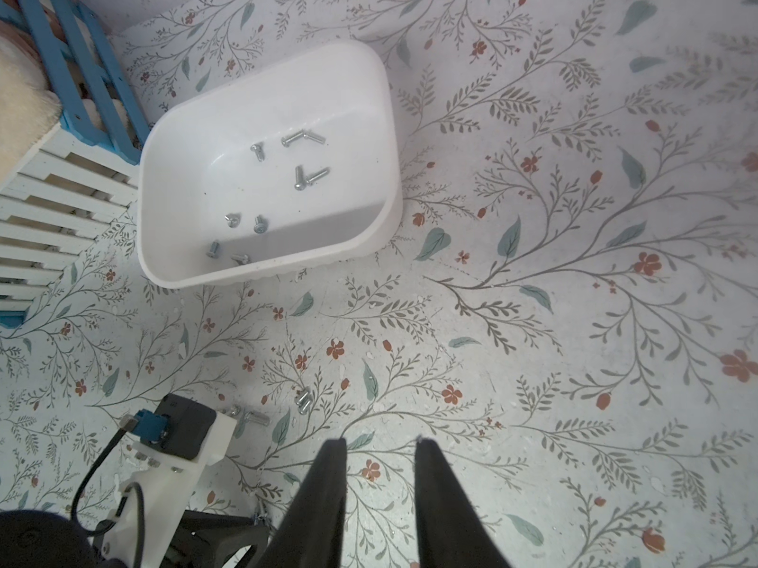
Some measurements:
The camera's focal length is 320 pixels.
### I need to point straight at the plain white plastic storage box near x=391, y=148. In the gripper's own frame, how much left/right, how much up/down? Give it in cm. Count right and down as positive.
(0.7, -6.4)

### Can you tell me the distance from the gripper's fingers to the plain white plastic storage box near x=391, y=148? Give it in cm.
18.9

